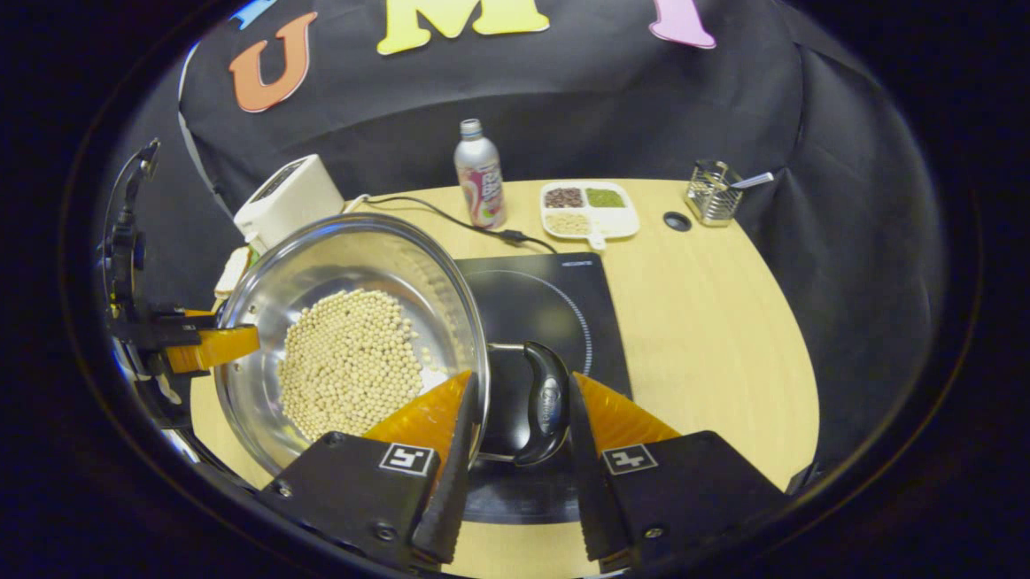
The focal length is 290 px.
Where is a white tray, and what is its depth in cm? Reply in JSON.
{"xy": [615, 223], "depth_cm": 43.8}
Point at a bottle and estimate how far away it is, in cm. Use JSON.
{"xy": [476, 155], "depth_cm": 37.1}
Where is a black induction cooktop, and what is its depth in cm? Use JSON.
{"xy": [544, 301], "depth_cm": 31.0}
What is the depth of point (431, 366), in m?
0.187
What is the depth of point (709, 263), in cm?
37.1
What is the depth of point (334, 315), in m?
0.214
